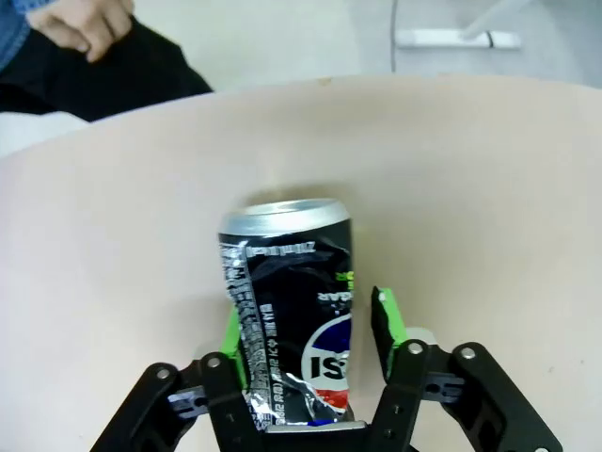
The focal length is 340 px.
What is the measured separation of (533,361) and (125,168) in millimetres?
260

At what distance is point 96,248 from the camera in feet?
0.533

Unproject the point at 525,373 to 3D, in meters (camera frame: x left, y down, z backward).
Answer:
(-0.141, 0.088, -0.170)

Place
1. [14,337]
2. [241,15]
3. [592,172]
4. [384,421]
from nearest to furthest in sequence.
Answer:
[384,421]
[592,172]
[14,337]
[241,15]

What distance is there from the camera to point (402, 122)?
0.490 feet

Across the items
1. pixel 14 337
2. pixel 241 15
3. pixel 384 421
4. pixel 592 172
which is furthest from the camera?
pixel 241 15

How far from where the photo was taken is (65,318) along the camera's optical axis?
171mm

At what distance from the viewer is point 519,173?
151 mm

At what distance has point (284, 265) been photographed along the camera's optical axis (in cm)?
11.4

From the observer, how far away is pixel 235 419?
3.06 inches

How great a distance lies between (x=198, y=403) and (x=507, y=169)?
17.2 cm

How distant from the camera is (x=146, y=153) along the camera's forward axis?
15.4cm

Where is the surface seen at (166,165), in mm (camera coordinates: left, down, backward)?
(65, -33, -155)

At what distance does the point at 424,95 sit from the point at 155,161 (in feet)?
0.437

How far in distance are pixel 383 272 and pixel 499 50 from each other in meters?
1.200

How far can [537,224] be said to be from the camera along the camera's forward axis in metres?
0.155

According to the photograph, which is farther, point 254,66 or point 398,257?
point 254,66

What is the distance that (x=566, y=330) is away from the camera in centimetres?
16.5

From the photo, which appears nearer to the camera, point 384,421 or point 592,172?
point 384,421

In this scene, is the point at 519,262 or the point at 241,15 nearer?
the point at 519,262

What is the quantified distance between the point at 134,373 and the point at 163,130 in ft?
0.454

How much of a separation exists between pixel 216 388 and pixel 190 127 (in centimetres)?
11.6

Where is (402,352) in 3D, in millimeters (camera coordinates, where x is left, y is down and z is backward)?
(-32, 38, -101)
